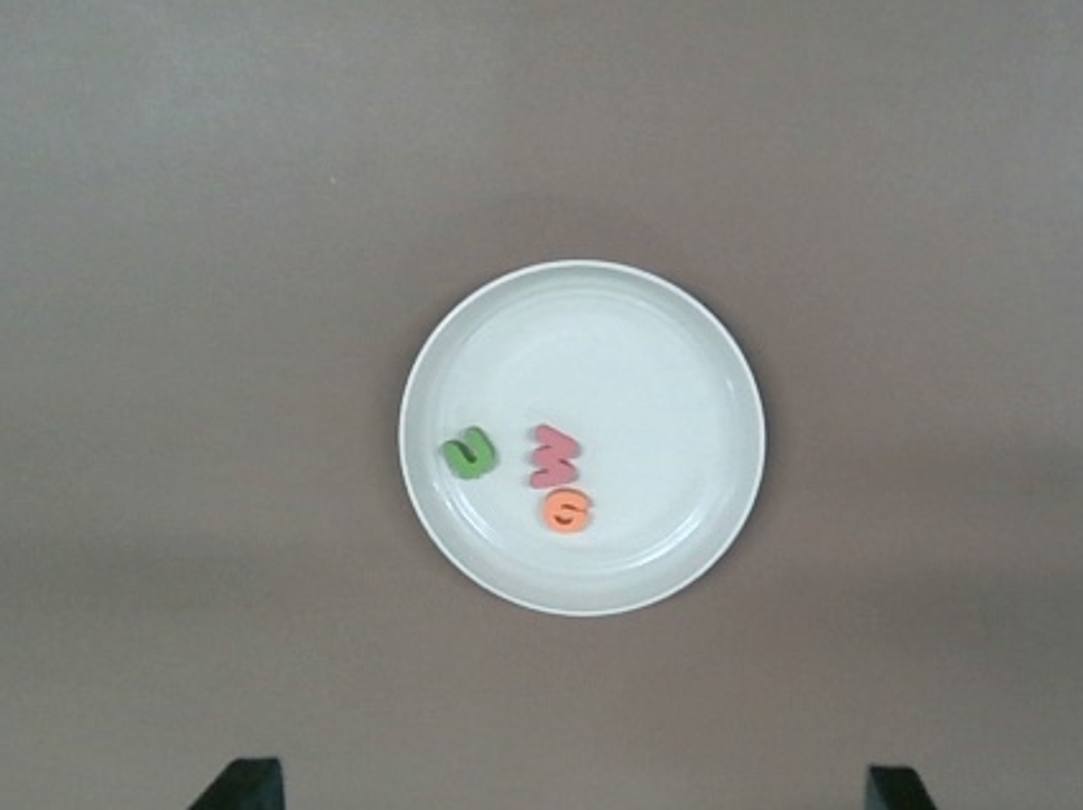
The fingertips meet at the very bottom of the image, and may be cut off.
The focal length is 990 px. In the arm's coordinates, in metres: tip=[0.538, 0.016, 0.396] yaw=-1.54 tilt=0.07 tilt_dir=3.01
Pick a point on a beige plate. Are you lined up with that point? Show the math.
Beige plate: at (617, 362)
Going straight down, the gripper lands at: (629, 403)
Gap right in the image ≈ -0.006 m
Gap up in the image ≈ 0.023 m
Image right, in the arm's axes = (cos(yaw), sin(yaw)) = (cos(-1.54), sin(-1.54)) = (0.031, -1.000)
Image up, in the arm's axes = (-sin(yaw), cos(yaw)) = (1.000, 0.031)
Move = gap right × image right + gap up × image up = -0.006 × (0.031, -1.000) + 0.023 × (1.000, 0.031) = (0.023, 0.007) m
New position = tip + move = (0.538, 0.016) + (0.023, 0.007) = (0.561, 0.023) m
Length of the move = √(0.023² + 0.007²) = 0.024 m
Lined up (within 0.02 m)? 0.024 ≥ 0.02, so no
